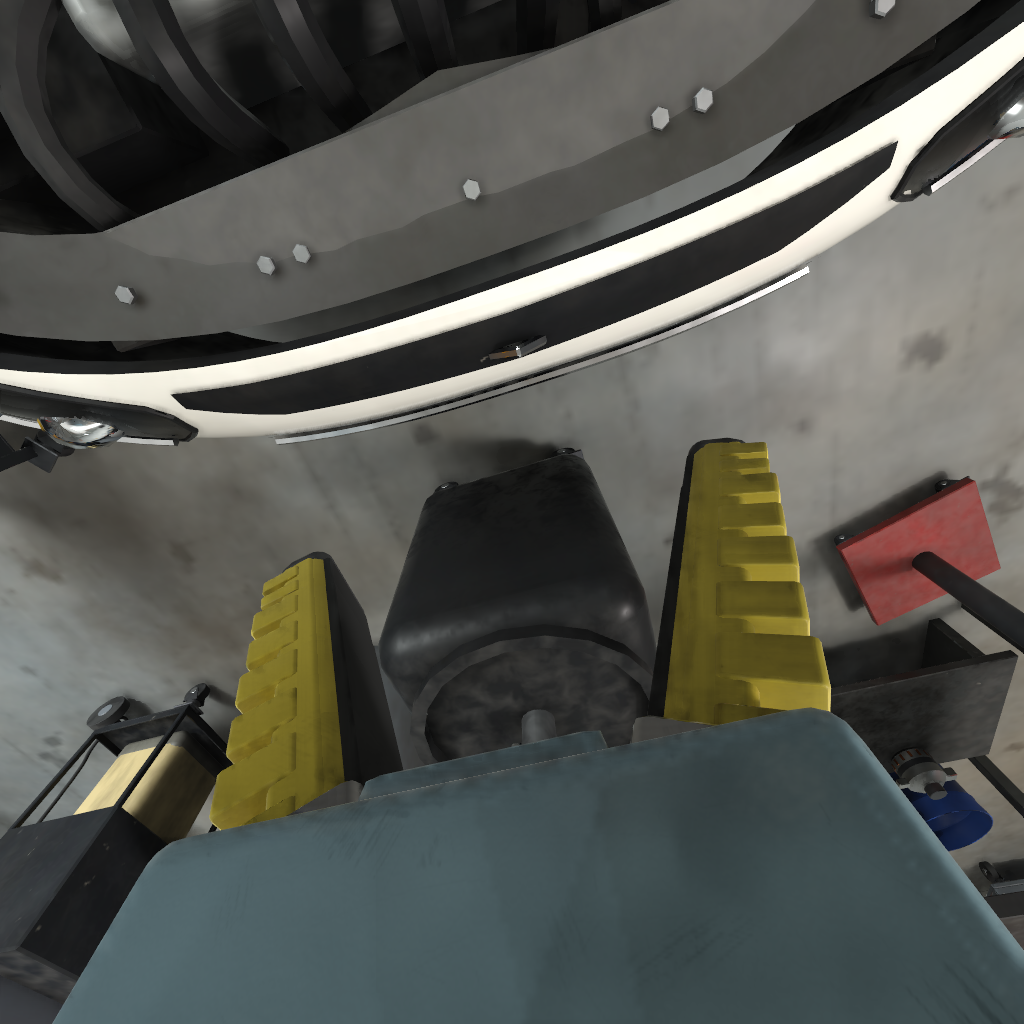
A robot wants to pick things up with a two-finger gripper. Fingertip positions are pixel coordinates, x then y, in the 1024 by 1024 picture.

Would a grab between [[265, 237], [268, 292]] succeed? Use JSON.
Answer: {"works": true}

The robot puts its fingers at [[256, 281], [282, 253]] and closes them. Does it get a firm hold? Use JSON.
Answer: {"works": true}

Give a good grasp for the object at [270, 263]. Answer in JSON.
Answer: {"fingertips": [[262, 243], [270, 286]]}

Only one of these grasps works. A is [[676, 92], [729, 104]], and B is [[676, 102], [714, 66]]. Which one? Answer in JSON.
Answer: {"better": "A", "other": "slips"}

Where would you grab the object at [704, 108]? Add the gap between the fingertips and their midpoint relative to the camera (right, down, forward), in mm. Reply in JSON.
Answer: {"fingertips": [[673, 96], [731, 102]], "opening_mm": 53, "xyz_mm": [170, -368, 408]}

